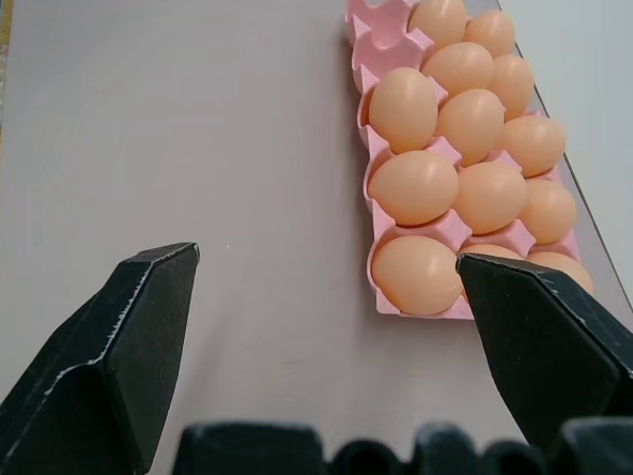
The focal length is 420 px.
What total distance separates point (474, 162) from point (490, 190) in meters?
0.030

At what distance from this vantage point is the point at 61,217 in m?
0.189

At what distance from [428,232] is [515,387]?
143 mm

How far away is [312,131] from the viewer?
0.853ft

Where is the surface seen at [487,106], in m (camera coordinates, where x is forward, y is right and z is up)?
(0.246, 0.098, 0.076)

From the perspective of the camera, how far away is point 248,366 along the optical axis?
0.187m

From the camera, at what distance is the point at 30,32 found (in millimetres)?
221

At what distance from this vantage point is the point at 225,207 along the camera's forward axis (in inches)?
8.54

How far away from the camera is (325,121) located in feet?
0.876

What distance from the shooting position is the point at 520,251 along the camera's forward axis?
9.29 inches

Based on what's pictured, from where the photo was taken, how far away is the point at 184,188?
0.214 meters

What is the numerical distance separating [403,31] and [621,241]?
21.9 centimetres

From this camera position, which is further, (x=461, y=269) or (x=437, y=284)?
(x=437, y=284)

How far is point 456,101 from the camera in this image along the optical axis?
9.94 inches

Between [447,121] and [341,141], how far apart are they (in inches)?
2.49

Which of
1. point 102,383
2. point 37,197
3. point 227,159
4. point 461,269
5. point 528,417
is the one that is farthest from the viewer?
point 227,159

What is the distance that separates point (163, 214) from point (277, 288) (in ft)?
0.219

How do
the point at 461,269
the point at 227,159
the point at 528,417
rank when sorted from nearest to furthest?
the point at 528,417
the point at 461,269
the point at 227,159

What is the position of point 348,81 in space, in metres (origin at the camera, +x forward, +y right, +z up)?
(0.288, 0.021, 0.106)

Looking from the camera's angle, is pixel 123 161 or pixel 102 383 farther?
pixel 123 161

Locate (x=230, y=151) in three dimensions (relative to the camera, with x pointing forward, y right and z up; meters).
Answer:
(0.232, -0.048, 0.048)

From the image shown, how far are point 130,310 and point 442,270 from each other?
161 mm

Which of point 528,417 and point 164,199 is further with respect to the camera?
point 164,199
